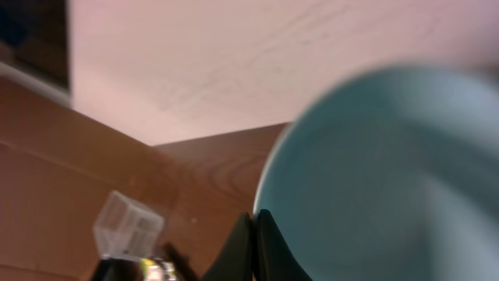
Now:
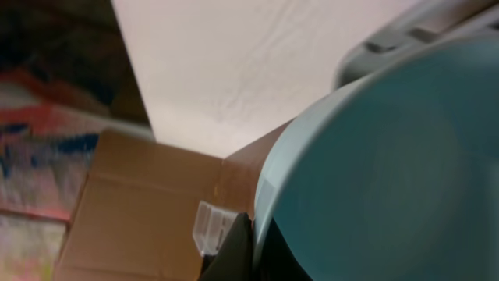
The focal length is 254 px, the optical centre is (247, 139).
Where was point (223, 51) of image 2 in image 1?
[201, 39]
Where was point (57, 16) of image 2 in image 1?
out of view
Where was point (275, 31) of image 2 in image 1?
[273, 40]
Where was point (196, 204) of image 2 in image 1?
[106, 193]
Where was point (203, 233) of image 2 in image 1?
[111, 231]
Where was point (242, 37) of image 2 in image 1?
[232, 33]
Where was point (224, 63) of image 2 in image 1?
[196, 52]
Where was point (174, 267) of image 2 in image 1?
[58, 260]
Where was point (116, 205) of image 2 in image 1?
out of view
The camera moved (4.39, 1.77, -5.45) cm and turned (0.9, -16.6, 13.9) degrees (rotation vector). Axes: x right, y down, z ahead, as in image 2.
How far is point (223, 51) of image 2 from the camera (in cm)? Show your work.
Same point in image 1: (201, 39)
Lens distortion: small
With the camera's turn undone = (201, 39) rotated by (-0.9, 16.6, -13.9) degrees = (253, 51)
Shift in x = 253 - 223 = 30 px
Pixels from centre = 253 - 247 = 6 px
Depth = (focal length · move right - pixels from centre · move ahead) / shift = (254 · 4.39 - 6 · (-5.45)) / 30 = (1115.06 - (-32.7)) / 30 = 1147.76 / 30 = 38.3 cm
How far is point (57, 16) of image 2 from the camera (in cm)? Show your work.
Same point in image 1: out of view, so can't triangulate
Depth ≈ 127.8 cm
